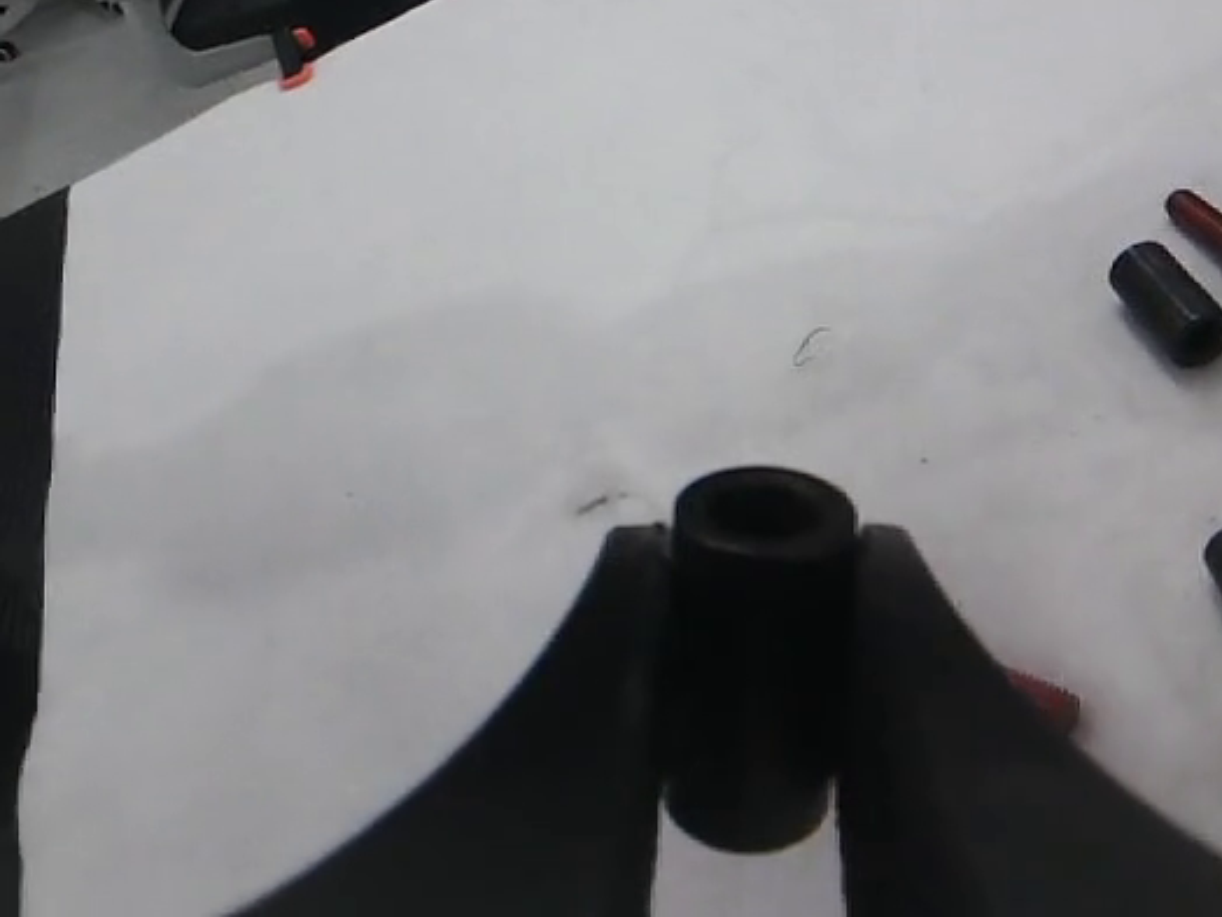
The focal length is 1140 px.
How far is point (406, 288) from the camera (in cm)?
43.4
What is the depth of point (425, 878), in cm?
6.2
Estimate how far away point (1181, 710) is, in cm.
23.9
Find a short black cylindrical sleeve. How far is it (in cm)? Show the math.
Location: (756, 705)
Endpoints: (737, 853), (771, 467)
Size in the image = √((771 - 737)² + (853 - 467)²) = 387 px
Actual size ≈ 3.5 cm
Distance = focal length × actual size / size in the image = 1140 × 3.5 / 387 = 10.3 cm
